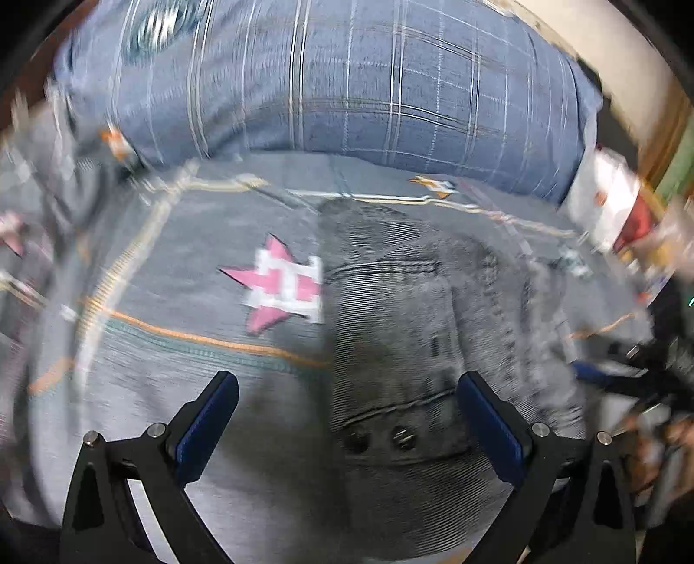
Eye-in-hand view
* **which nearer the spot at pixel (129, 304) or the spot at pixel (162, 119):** the spot at pixel (129, 304)
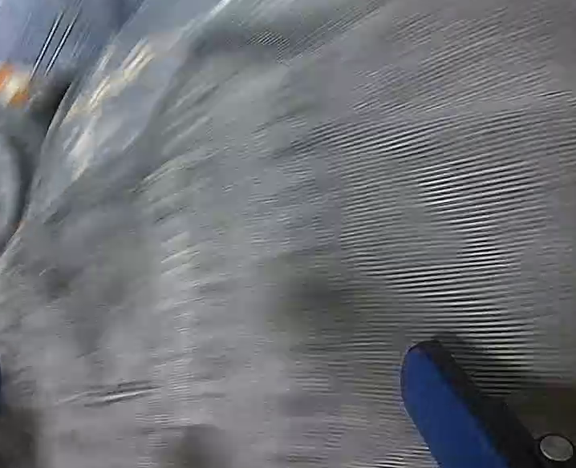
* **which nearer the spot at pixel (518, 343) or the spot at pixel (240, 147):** the spot at pixel (518, 343)
